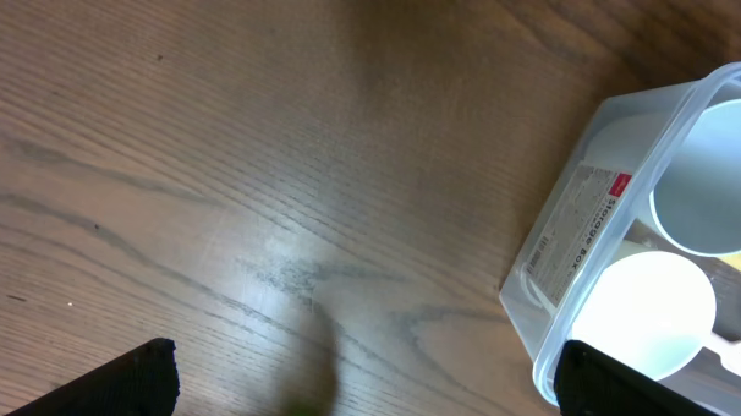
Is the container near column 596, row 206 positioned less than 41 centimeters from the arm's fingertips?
yes
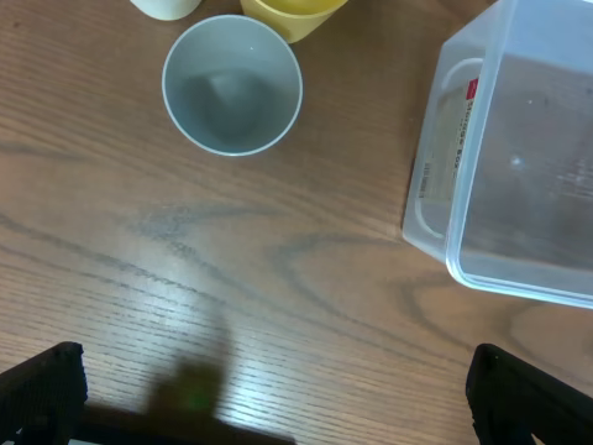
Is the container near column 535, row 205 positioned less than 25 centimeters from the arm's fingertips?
no
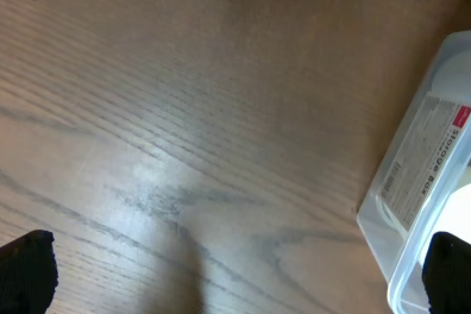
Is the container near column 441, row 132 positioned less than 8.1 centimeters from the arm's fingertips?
no
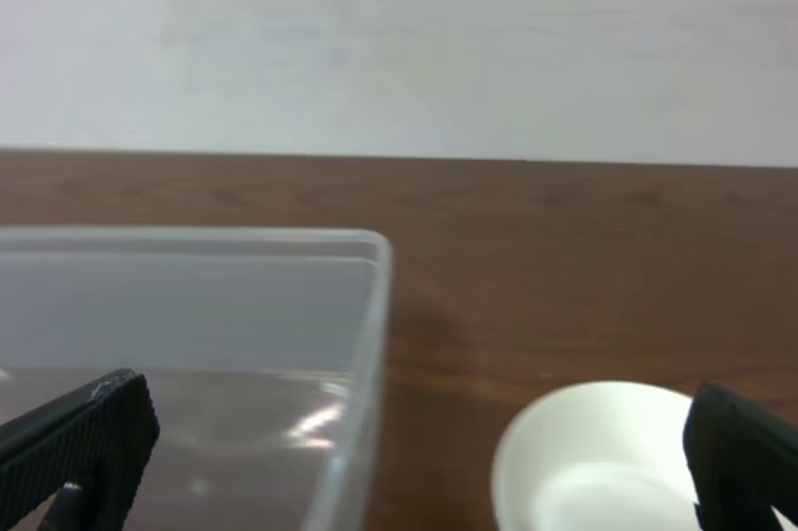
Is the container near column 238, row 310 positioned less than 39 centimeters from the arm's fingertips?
yes
